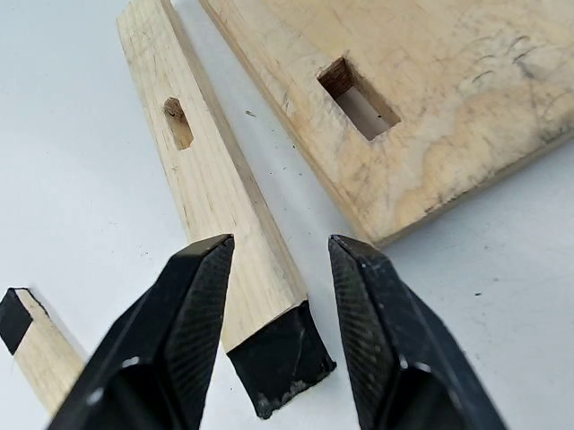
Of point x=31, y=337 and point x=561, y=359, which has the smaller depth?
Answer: point x=561, y=359
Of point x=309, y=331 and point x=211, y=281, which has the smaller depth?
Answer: point x=211, y=281
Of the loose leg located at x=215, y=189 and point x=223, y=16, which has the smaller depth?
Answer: the loose leg located at x=215, y=189
